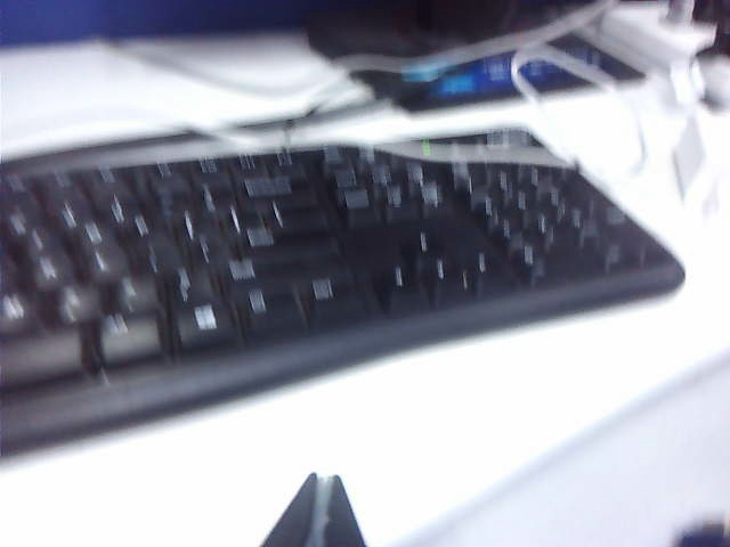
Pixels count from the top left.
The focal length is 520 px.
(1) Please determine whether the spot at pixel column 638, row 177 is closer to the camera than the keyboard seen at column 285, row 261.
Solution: no
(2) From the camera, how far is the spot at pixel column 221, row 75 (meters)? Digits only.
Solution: 0.397
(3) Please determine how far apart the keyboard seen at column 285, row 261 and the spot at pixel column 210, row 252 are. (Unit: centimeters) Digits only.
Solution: 3.0
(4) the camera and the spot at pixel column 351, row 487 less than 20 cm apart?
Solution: yes
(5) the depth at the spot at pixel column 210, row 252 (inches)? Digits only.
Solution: 8.1
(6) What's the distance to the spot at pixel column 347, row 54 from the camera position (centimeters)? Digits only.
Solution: 42.2
